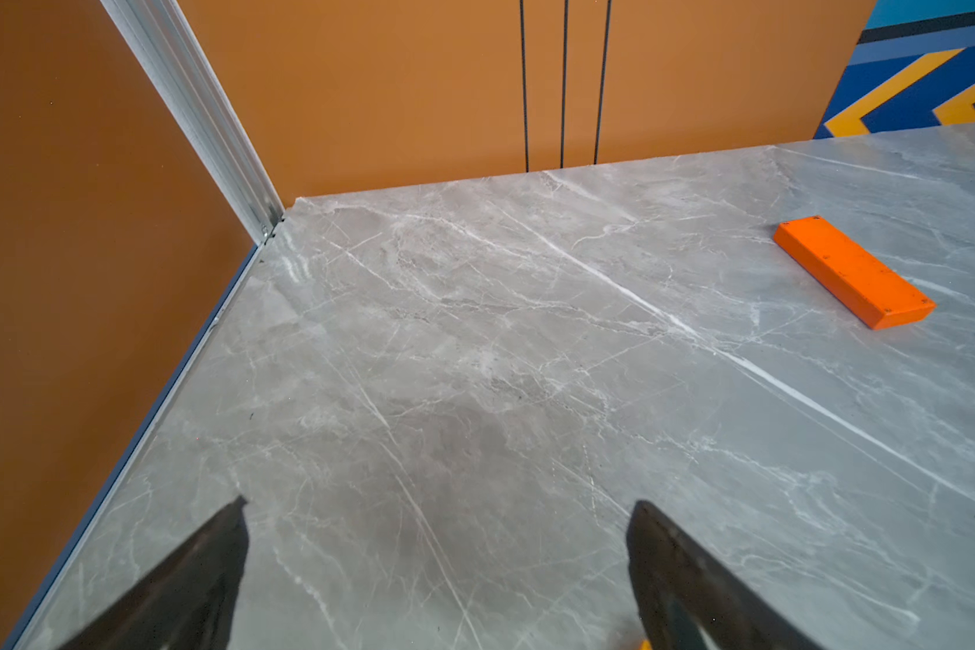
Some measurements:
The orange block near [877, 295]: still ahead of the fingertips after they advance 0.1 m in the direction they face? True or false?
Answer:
True.
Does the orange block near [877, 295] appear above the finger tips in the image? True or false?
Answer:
True.
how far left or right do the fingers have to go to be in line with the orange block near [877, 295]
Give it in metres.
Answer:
0.267 right
